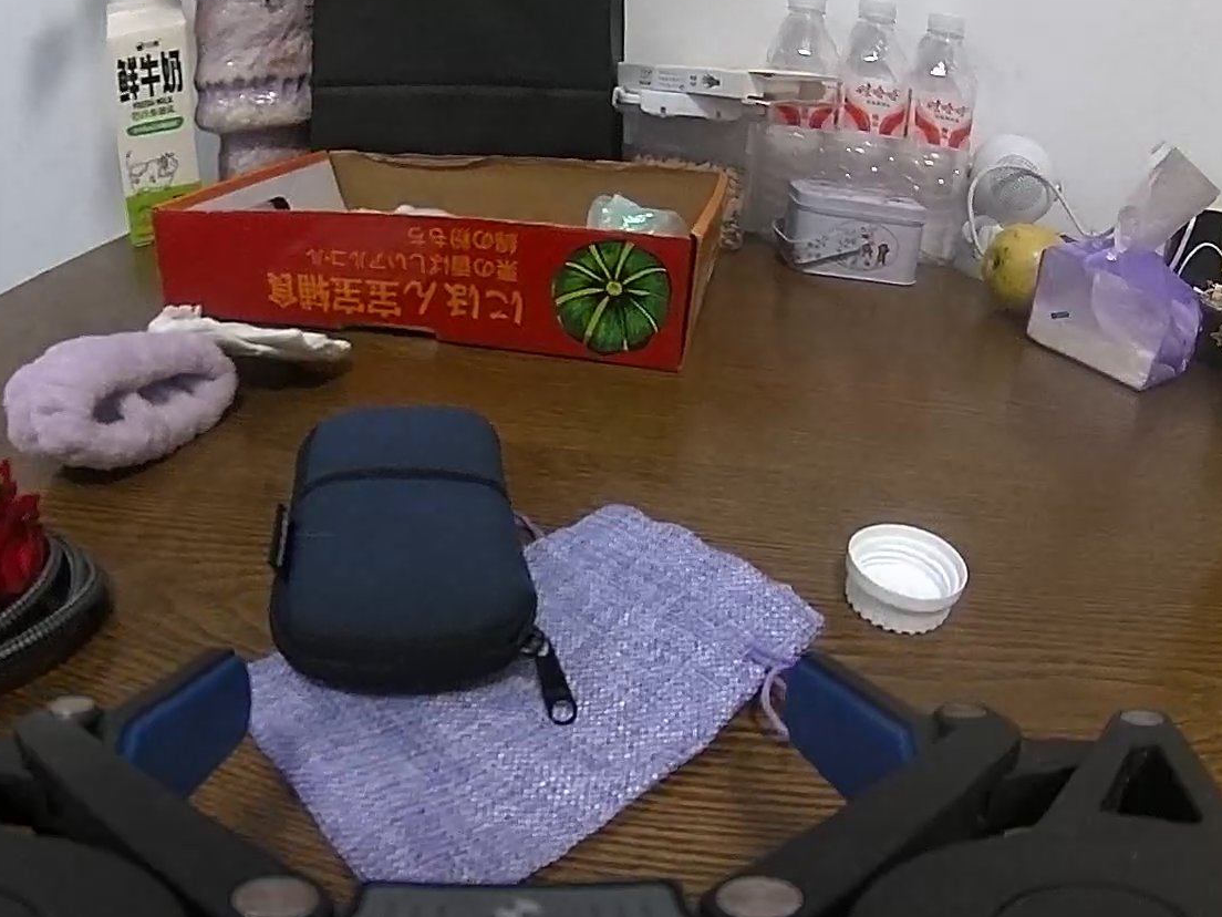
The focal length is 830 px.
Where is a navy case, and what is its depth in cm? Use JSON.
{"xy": [404, 586], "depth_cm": 20.9}
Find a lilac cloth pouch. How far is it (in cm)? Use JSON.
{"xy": [669, 631], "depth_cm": 22.2}
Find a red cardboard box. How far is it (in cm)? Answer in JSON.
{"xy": [275, 246], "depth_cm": 43.8}
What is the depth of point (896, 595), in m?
0.229
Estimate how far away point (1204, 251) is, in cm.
53.3
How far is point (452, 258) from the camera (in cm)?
41.1
